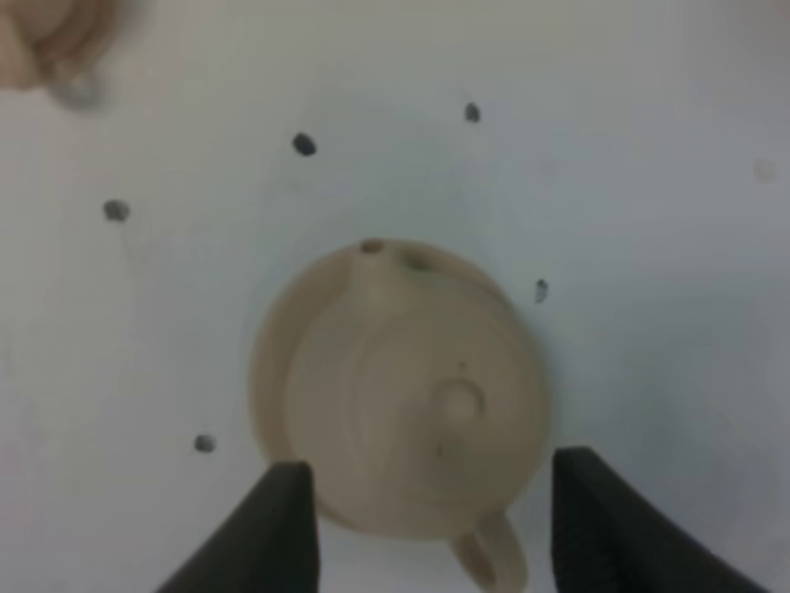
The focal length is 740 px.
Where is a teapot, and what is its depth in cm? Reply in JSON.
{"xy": [399, 379], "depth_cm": 21.8}
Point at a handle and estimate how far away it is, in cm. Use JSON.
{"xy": [489, 552], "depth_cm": 22.7}
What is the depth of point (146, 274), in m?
0.26
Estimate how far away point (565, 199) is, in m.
0.31
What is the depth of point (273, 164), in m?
0.28
